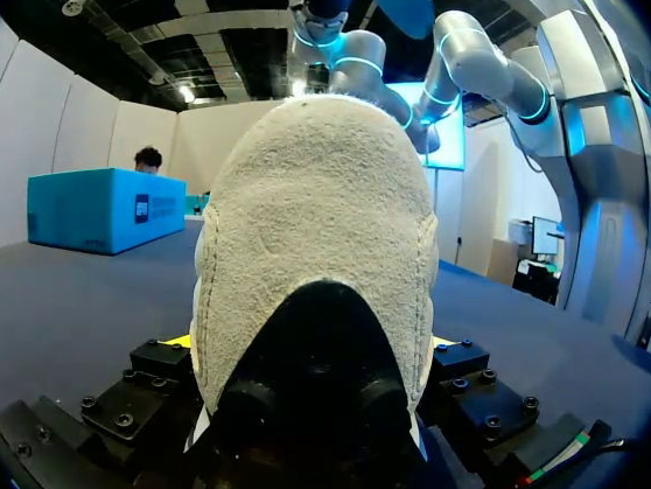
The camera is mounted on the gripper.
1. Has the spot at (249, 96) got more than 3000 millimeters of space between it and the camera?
Yes
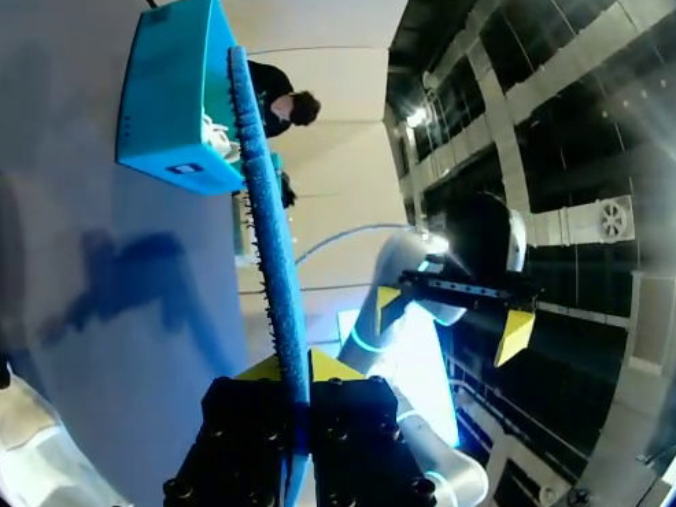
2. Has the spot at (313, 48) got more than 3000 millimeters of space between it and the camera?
No
